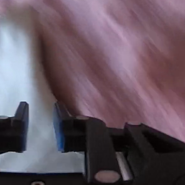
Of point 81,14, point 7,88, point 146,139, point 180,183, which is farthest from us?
point 7,88

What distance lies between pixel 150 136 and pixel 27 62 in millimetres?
197

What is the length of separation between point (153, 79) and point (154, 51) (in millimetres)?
20

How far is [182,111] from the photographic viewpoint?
14.3 centimetres

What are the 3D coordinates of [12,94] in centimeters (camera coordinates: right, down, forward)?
(-8.8, 0.4, 25.7)

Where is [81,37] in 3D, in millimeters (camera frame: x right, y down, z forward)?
(-10, -51, 219)

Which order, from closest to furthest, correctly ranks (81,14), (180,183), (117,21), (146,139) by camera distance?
(180,183) < (146,139) < (117,21) < (81,14)

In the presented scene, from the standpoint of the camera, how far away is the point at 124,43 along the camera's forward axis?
185 mm

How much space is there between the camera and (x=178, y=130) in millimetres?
142

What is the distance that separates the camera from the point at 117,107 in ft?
0.581

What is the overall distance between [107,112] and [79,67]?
5.2 cm

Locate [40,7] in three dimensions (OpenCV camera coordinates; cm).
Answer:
(-6.5, -10.8, 28.3)

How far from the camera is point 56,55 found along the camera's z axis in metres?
0.232

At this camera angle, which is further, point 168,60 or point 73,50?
point 73,50

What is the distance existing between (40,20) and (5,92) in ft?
0.316

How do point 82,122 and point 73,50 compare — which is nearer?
point 82,122

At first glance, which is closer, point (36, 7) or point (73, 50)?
point (73, 50)

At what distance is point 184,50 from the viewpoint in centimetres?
15.3

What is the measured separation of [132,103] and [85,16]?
0.103 metres

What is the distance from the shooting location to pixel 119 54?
0.610ft

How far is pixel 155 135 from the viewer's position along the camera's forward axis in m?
0.089

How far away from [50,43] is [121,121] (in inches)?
4.84

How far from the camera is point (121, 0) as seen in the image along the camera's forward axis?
7.85 inches
